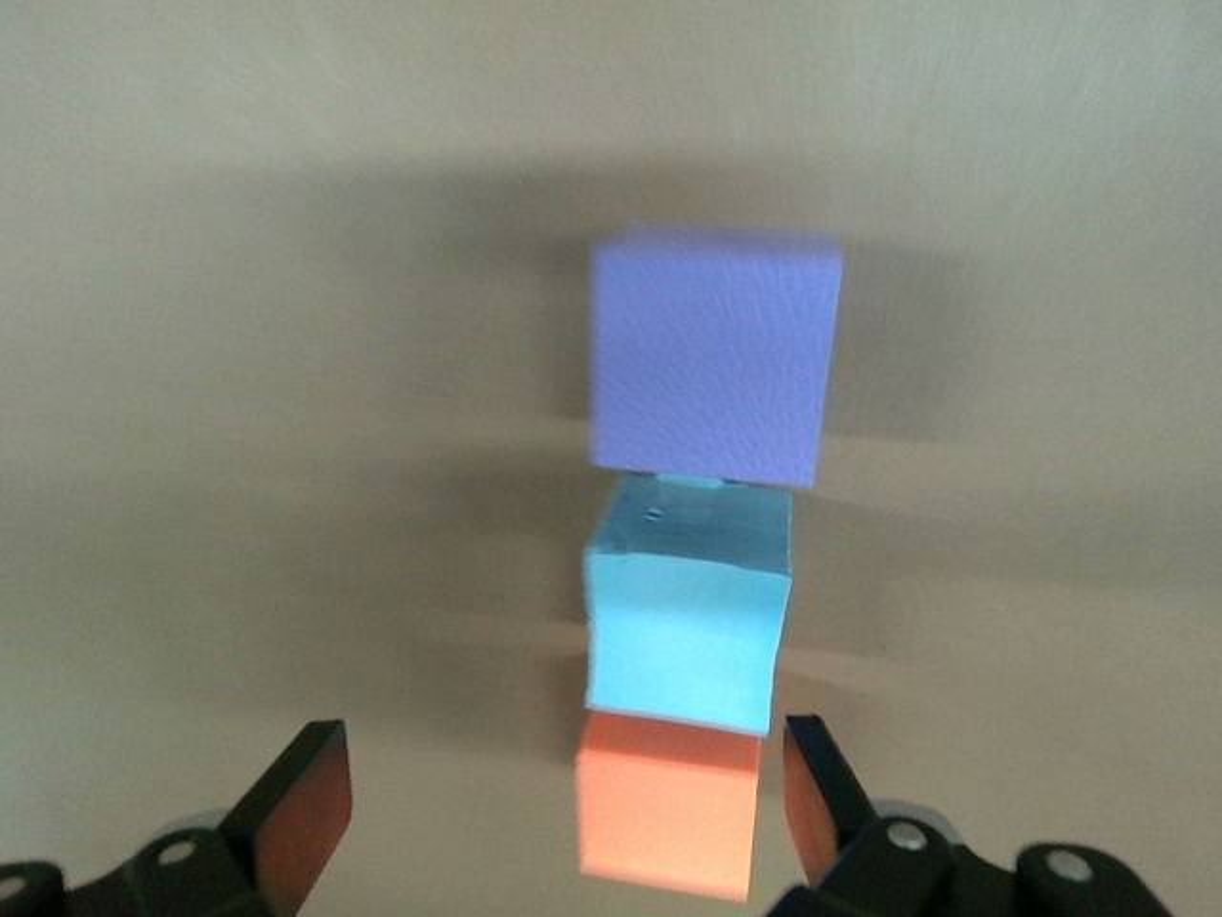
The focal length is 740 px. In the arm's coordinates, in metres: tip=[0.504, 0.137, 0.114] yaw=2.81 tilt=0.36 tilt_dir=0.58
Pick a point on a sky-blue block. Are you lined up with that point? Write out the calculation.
Sky-blue block: at (690, 553)
Going straight down, the gripper lands at: (619, 594)
Offset right in the picture ≈ 0.019 m
Offset up in the picture ≈ 0.014 m
Picture right, in the arm's axes = (cos(yaw), sin(yaw)) = (cos(2.81), sin(2.81)) = (-0.946, 0.326)
Picture up, in the arm's axes = (-sin(yaw), cos(yaw)) = (-0.326, -0.946)
Move = offset right × picture right + offset up × picture up = 0.019 × (-0.946, 0.326) + 0.014 × (-0.326, -0.946) = (-0.023, -0.007) m
New position = tip + move = (0.504, 0.137) + (-0.023, -0.007) = (0.481, 0.130) m
Length of the move = √((-0.023)² + (-0.007)²) = 0.024 m
Lined up (within 0.02 m)? 0.024 ≥ 0.02, so no
